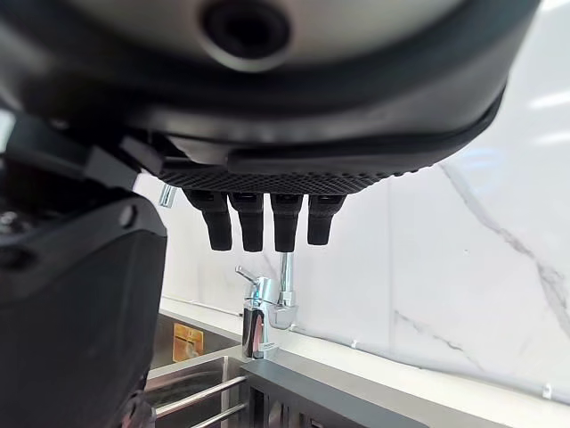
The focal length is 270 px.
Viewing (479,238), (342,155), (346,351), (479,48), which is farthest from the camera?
(346,351)

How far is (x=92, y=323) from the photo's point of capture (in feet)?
0.177

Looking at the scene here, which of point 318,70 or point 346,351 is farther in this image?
point 346,351

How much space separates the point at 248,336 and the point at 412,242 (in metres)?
0.254

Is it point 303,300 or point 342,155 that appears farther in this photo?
point 303,300

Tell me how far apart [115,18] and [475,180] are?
0.366 meters

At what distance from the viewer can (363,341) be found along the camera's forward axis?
417mm

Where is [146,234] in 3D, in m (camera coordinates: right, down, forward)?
(-0.033, 0.003, 0.065)

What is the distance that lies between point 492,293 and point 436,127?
0.326 m

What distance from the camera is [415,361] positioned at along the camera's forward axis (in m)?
0.356

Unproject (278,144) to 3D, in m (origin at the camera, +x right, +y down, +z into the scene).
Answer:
(-0.001, -0.018, 0.062)

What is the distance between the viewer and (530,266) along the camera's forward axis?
0.901 feet

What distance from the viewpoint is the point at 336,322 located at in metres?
0.453

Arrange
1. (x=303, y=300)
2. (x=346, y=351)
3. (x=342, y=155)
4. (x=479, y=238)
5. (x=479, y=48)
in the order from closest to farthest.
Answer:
(x=479, y=48), (x=342, y=155), (x=479, y=238), (x=346, y=351), (x=303, y=300)

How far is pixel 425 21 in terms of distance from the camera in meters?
0.040

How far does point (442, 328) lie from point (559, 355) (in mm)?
107

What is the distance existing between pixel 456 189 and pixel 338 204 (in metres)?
0.264

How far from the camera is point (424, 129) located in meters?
0.059

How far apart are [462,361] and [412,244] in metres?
0.147

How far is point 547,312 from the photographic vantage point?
26.4 cm

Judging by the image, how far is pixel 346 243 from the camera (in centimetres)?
43.4

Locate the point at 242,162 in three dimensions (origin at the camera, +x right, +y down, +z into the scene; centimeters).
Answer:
(-1.0, -1.5, 6.6)

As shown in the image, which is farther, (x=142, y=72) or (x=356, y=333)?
(x=356, y=333)
